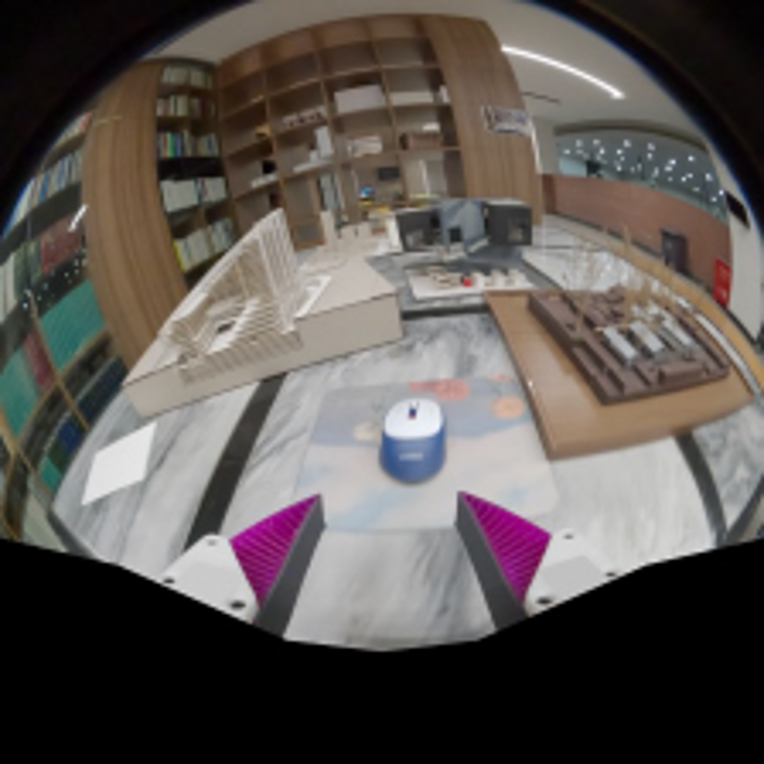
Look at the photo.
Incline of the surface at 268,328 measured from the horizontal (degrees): 84
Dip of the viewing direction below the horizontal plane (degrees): 36
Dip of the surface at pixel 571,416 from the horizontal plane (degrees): 0
